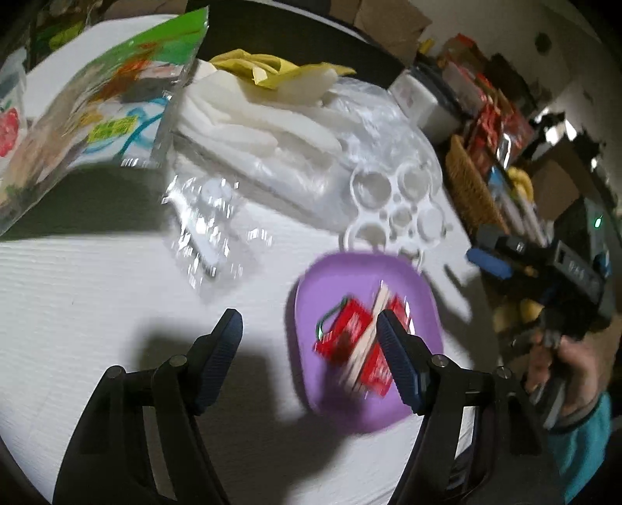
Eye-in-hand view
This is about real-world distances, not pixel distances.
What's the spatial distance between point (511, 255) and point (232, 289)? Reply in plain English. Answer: As the crow flies, point (511, 255) to point (232, 289) is 9 in.
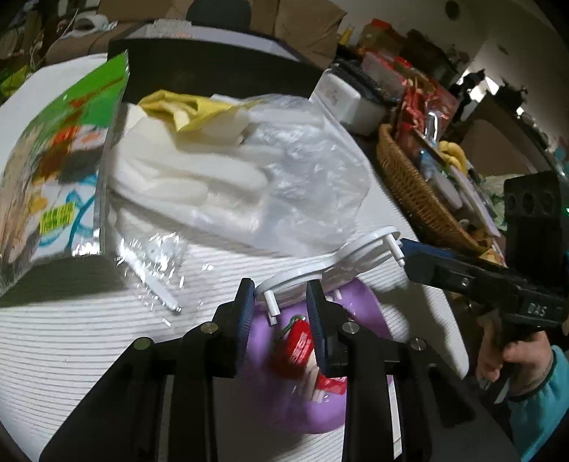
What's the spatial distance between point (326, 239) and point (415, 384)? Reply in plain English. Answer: As the crow flies, point (326, 239) to point (415, 384) is 6 in.
